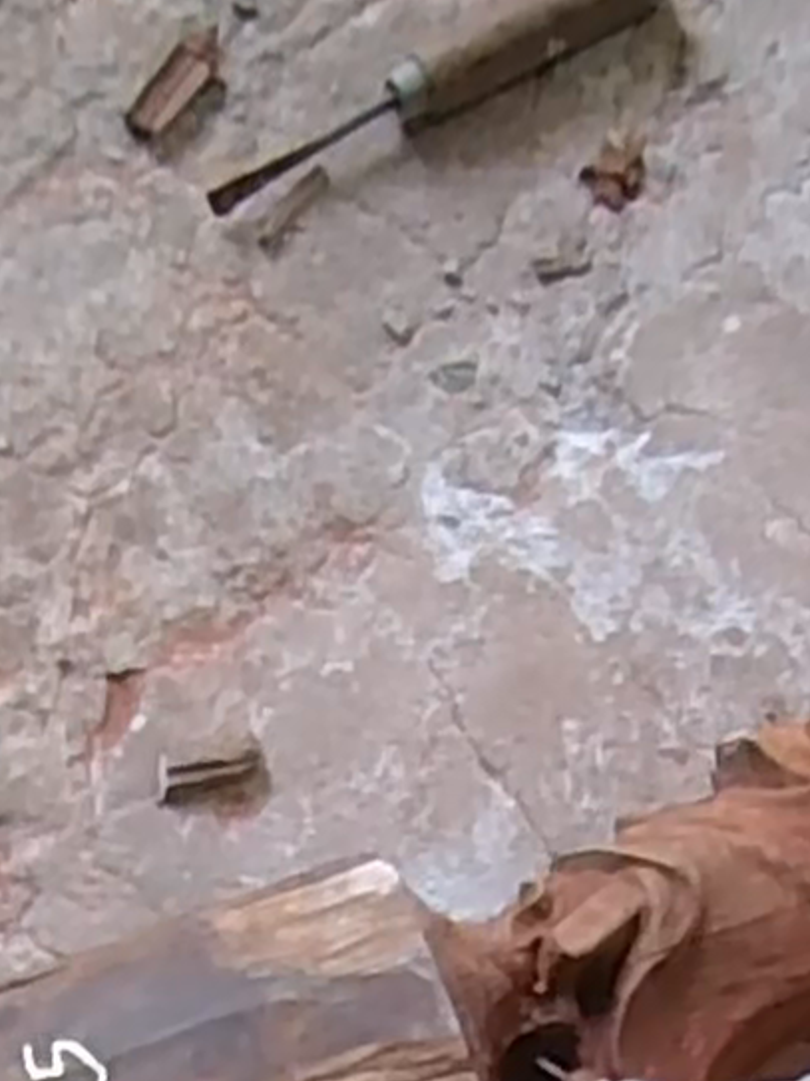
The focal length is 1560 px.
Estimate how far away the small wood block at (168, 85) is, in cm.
50.2
